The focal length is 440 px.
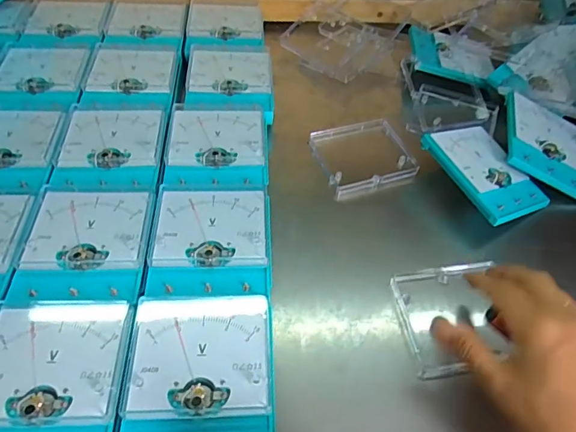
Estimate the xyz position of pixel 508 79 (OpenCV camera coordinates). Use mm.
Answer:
(270, -166, 539)

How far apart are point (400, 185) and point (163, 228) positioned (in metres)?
0.249

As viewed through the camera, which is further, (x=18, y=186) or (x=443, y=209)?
(x=443, y=209)

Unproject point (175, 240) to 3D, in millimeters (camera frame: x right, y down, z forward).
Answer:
(-94, 21, 372)

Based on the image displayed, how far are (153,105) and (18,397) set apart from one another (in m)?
0.306

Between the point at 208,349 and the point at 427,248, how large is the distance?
22.8 cm

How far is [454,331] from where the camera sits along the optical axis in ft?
1.008

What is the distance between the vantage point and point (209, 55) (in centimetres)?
53.5

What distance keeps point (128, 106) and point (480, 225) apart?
1.279 feet

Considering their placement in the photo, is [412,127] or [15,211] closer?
[15,211]

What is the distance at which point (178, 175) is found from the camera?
422 mm

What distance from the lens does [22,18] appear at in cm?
56.0

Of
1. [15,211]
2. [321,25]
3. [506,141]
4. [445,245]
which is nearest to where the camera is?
[15,211]

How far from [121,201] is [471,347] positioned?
0.305 m

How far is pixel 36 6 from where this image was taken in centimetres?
58.1

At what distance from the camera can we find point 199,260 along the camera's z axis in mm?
362

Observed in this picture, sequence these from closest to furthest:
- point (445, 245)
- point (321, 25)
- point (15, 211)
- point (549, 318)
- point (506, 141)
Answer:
point (549, 318) → point (15, 211) → point (445, 245) → point (506, 141) → point (321, 25)

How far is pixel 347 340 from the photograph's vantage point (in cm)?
36.0

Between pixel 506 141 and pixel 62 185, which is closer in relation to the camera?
pixel 62 185

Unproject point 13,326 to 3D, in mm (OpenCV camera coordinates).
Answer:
(-198, 80, 318)

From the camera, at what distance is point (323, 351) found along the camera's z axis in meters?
0.354

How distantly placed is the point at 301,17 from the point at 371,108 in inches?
6.80

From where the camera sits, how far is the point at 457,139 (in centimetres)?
46.1
